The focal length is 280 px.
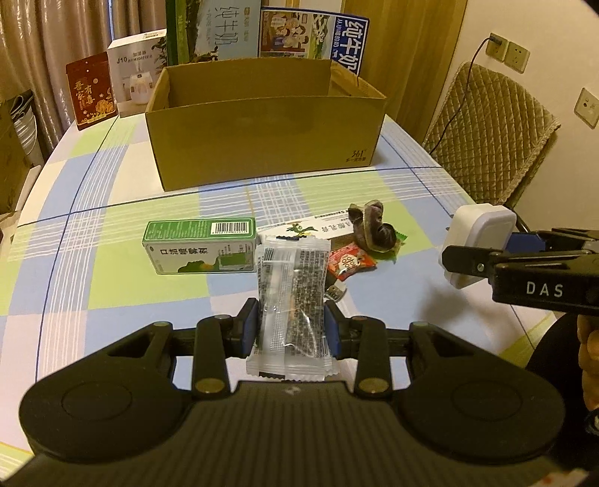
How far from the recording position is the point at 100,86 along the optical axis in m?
0.456

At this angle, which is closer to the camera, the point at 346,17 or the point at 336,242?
the point at 336,242

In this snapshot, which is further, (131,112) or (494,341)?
(131,112)

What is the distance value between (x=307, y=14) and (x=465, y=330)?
706mm

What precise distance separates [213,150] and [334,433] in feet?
1.196

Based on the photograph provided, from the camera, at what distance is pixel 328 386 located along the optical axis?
0.061 meters

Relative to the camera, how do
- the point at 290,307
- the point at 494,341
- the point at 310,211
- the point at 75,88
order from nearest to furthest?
1. the point at 290,307
2. the point at 494,341
3. the point at 310,211
4. the point at 75,88

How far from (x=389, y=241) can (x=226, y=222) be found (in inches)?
7.22

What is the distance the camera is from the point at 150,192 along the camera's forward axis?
1.240ft

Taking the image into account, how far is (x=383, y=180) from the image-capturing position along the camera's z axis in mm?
443

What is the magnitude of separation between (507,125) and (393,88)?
0.419 m

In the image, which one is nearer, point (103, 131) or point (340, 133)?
point (340, 133)

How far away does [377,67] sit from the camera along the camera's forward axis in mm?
759

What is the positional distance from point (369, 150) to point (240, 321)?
398 millimetres

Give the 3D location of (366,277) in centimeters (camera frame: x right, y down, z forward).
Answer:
(8.5, 4.6, 31.4)

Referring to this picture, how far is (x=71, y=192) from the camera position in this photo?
0.362m

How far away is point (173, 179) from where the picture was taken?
0.368 m

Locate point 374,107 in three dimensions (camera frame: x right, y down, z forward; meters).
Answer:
(0.119, -0.191, 0.366)

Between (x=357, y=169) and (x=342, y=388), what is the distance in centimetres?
43.4

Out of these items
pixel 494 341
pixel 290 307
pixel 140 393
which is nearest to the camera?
pixel 140 393

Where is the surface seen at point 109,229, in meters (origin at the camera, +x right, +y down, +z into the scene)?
(-0.251, -0.012, 0.325)

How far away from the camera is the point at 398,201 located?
0.412 meters

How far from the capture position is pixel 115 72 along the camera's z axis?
440 mm
